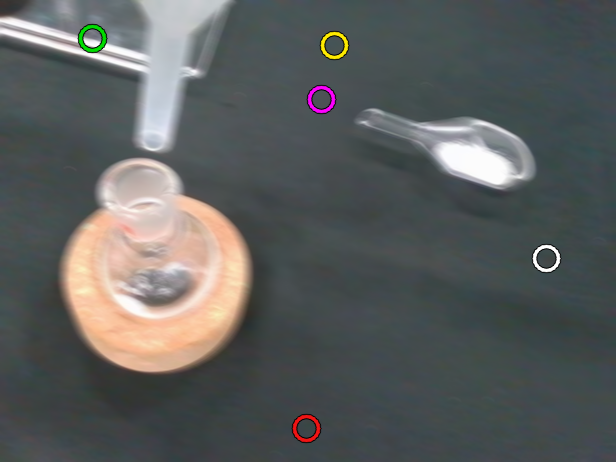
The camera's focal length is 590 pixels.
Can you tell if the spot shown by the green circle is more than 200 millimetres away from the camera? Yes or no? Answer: Yes
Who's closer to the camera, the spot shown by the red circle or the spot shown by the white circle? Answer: The spot shown by the red circle
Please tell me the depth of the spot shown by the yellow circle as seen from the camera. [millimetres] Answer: 468 millimetres
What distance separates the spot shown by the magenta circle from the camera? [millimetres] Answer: 438 millimetres
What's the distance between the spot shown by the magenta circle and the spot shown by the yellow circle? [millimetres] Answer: 59 millimetres
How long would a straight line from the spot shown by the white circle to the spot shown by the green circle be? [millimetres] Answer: 348 millimetres
